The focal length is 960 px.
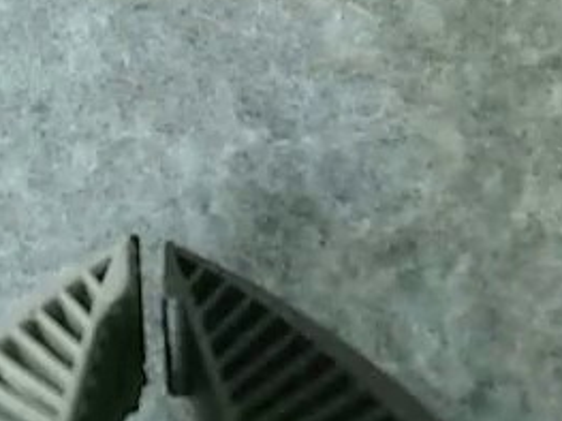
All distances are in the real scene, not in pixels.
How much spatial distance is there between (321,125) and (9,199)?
5.9cm

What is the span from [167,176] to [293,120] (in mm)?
25

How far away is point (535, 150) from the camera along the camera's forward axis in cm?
17.4

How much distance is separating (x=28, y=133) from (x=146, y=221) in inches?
1.12

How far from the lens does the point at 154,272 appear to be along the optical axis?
172 mm

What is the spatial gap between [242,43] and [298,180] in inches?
1.14

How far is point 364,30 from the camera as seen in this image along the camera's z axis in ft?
0.594

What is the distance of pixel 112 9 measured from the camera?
7.24 inches

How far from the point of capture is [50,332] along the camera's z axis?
0.112 metres

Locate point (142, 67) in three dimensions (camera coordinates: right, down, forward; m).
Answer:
(-0.026, -0.027, 0.181)

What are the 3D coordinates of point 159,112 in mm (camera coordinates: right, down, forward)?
(-23, -18, 179)

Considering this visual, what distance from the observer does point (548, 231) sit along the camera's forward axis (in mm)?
170

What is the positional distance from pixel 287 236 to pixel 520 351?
0.044 m

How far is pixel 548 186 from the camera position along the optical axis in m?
0.172

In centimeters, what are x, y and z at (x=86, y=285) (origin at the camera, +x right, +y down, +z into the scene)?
(-2.4, 0.9, 12.2)

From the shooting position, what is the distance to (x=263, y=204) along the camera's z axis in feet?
0.571

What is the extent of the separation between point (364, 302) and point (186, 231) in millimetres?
34

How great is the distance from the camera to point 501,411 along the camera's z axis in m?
0.163
